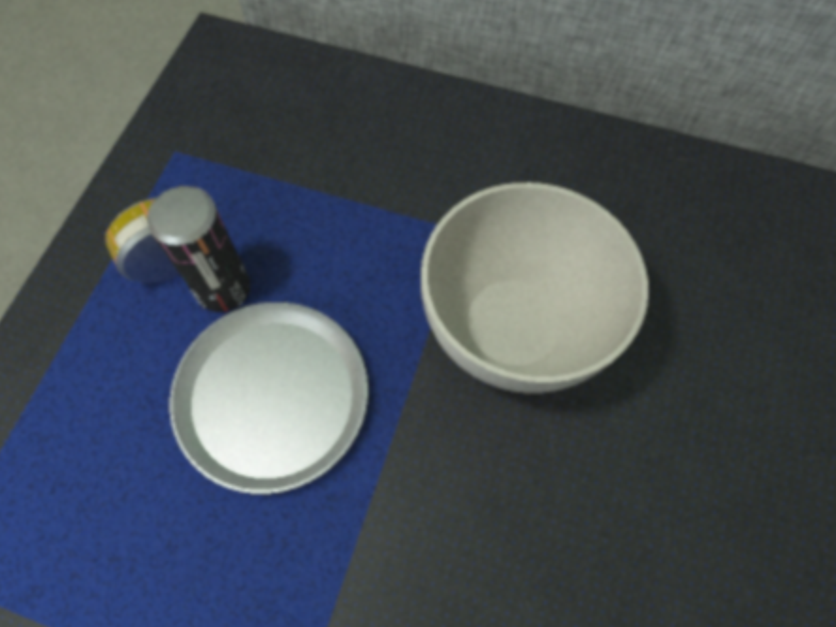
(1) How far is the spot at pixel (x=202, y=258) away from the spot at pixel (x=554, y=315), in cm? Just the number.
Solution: 32
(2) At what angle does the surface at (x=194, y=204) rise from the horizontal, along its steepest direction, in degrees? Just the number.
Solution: 1
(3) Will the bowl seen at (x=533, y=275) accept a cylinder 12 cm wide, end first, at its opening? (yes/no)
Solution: Yes
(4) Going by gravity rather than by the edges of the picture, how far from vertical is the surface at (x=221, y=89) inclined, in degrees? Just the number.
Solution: 90
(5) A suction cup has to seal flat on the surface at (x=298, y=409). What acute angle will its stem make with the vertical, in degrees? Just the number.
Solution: 0
